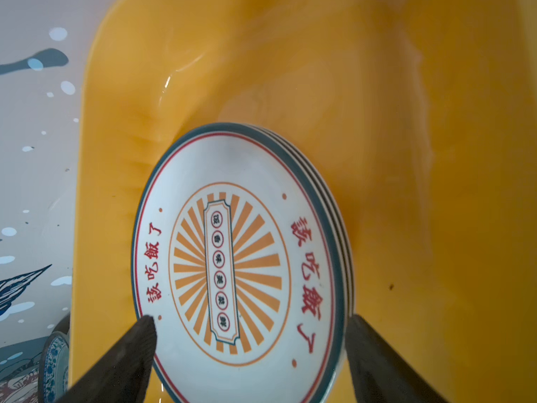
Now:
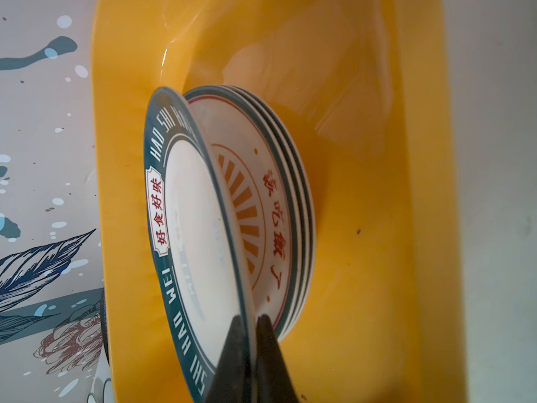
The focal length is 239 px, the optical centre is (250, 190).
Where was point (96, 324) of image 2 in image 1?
[30, 383]
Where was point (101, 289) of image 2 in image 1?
[45, 338]
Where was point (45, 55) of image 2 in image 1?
[27, 66]
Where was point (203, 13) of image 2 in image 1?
[218, 49]
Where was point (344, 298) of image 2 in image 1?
hidden
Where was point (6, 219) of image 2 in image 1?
out of view
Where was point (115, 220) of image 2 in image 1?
[93, 260]
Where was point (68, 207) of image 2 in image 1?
[21, 238]
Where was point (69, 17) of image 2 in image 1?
[64, 29]
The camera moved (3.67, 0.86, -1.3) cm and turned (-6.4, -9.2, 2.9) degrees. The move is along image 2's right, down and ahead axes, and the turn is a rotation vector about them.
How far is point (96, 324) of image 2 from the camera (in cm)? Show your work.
In image 1: (30, 383)
Lens distortion: small, but non-square pixels can throw off triangulation
Depth ≈ 49.2 cm
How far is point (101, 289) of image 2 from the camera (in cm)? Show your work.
In image 1: (45, 338)
Lens distortion: small, but non-square pixels can throw off triangulation
Depth ≈ 43.5 cm
